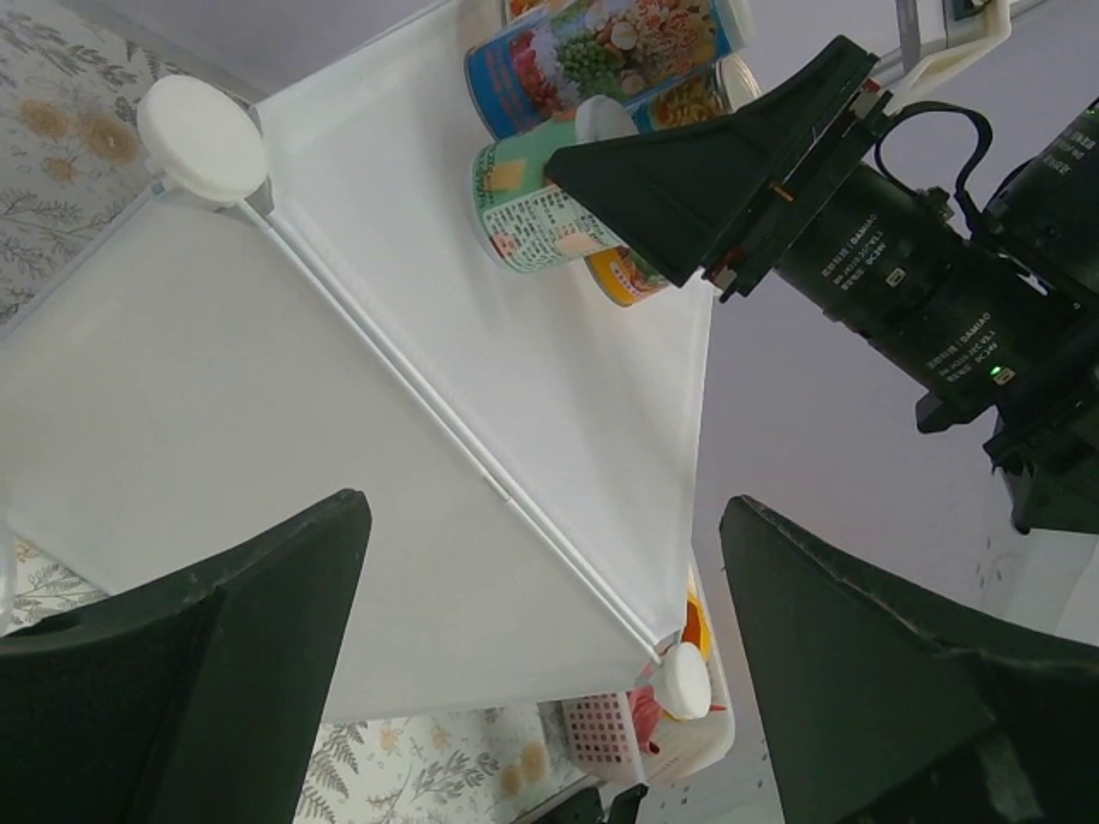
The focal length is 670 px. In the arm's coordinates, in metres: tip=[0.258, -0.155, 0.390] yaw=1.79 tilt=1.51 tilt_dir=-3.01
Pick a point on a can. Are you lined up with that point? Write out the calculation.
Can: at (533, 227)
Going straight down, the gripper lands at: (351, 565)
Gap right in the image ≈ 0.053 m
Gap up in the image ≈ 0.176 m
Image right, in the arm's axes = (cos(yaw), sin(yaw)) = (cos(1.79), sin(1.79)) = (-0.217, 0.976)
Image up, in the arm's axes = (-sin(yaw), cos(yaw)) = (-0.976, -0.217)
Move = gap right × image right + gap up × image up = 0.053 × (-0.217, 0.976) + 0.176 × (-0.976, -0.217) = (-0.183, 0.014) m
Goal = tip + move = (0.258, -0.155) + (-0.183, 0.014) = (0.075, -0.141) m
Length of the move = √((-0.183)² + 0.014²) = 0.184 m
Lined up (within 0.02 m)? 0.184 ≥ 0.02, so no
